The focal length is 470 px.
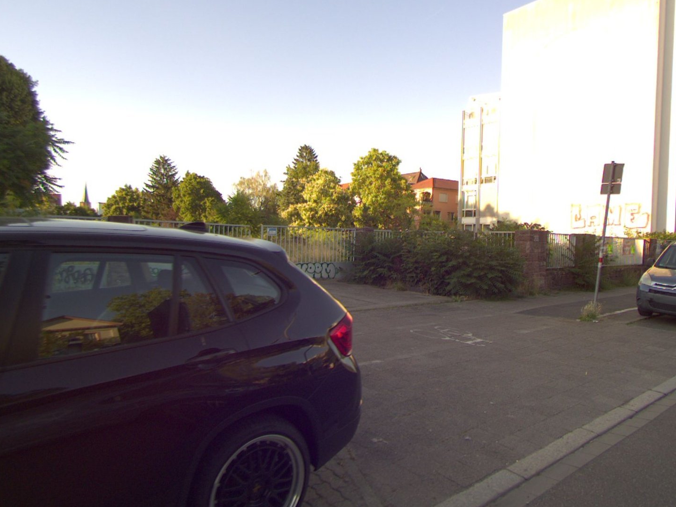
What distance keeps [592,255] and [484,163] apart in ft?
134

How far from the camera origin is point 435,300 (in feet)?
34.6

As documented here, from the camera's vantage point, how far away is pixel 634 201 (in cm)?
3391

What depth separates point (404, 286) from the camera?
13168 mm

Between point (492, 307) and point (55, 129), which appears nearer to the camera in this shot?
point (492, 307)

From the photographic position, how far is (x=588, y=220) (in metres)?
36.5

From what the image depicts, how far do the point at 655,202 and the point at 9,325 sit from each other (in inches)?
1530

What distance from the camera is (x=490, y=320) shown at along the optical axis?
28.4 ft

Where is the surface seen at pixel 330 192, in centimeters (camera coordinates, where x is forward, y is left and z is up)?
(6987, 99, 876)

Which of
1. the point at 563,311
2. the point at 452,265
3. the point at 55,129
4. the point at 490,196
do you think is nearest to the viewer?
the point at 563,311

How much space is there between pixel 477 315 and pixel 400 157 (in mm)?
53997

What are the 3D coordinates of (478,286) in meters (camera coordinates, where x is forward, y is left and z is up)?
(11.77, -3.54, -0.81)

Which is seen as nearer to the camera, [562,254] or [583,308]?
[583,308]

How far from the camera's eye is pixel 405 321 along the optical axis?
26.9 feet

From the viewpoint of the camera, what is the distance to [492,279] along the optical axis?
38.0 ft

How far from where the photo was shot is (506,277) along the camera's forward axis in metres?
12.0

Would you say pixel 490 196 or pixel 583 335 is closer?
pixel 583 335

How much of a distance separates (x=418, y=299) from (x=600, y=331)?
3824 millimetres

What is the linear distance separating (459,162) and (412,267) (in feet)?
148

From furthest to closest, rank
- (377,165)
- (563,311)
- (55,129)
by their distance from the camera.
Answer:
(377,165), (55,129), (563,311)

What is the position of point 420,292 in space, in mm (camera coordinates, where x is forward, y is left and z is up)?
(12167, -2164, -976)

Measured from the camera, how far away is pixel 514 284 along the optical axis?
42.0 feet

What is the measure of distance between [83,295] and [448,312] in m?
7.57
